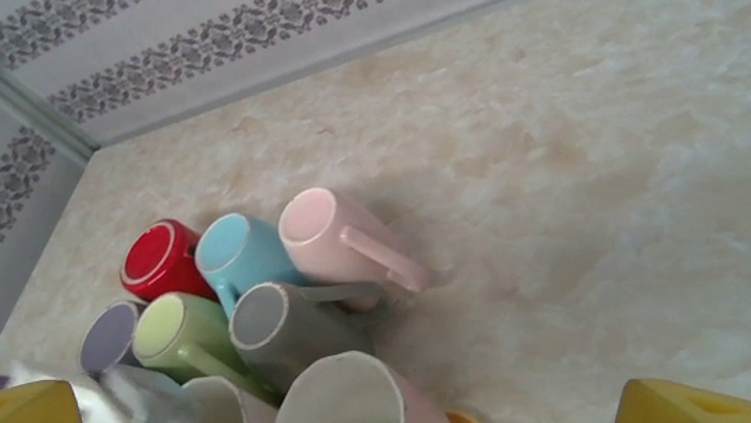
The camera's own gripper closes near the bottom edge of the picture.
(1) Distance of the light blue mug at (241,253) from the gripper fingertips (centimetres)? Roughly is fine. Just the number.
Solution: 35
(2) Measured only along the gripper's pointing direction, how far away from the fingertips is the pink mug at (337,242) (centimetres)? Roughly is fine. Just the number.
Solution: 28
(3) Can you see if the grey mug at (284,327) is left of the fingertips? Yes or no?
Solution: yes
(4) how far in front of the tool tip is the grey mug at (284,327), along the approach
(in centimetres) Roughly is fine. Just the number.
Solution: 23
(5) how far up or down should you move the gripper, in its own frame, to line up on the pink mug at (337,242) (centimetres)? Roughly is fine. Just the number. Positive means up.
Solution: -13
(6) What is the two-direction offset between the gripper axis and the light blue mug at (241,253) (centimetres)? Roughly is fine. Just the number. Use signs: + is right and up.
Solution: (-8, -15)
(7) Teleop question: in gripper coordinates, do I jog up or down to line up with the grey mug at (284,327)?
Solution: down
